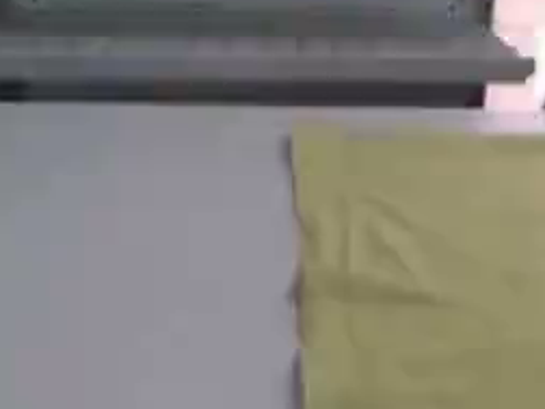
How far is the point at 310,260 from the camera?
1.247ft

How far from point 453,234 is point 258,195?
128 mm

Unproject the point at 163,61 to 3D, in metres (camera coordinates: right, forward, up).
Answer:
(-0.156, 1.103, 0.207)

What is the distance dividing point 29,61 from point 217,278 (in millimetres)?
843

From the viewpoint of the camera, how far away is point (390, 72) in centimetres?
110.4

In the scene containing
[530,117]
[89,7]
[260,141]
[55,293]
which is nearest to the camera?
[55,293]

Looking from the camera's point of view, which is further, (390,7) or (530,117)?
(390,7)

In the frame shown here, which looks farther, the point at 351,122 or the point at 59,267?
the point at 351,122

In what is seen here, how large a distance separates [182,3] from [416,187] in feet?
3.452

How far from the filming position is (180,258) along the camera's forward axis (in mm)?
384

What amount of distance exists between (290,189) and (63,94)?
109.3 centimetres

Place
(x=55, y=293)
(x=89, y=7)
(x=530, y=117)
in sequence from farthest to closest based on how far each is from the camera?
(x=89, y=7) > (x=530, y=117) > (x=55, y=293)

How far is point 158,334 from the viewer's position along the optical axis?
320mm

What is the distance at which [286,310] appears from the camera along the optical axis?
336mm

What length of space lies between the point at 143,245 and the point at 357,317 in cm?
13.3

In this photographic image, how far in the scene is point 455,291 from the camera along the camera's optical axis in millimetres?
347

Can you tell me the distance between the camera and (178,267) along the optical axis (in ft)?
1.234

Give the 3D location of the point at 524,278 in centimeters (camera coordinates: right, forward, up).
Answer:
(13.2, 36.0, -3.8)

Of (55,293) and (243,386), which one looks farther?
(55,293)

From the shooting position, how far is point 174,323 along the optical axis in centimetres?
32.7

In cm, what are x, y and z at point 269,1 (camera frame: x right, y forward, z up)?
(0.0, 142.0, 38.6)

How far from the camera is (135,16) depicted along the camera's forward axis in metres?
1.349

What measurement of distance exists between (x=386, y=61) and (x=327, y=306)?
82.2cm
